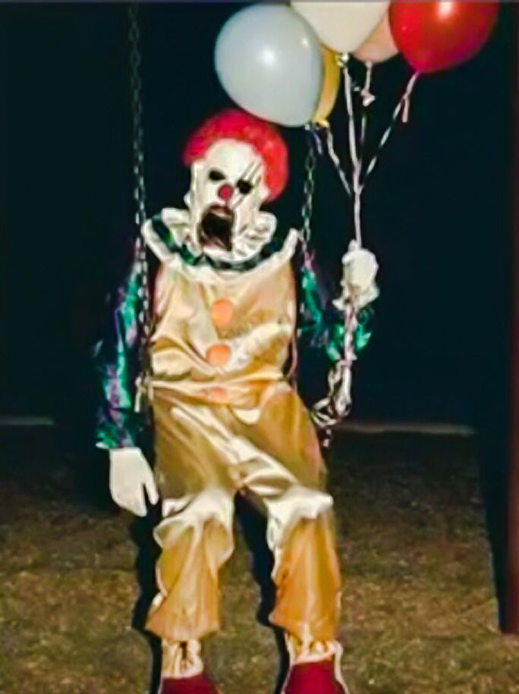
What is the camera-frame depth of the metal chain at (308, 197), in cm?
303.9
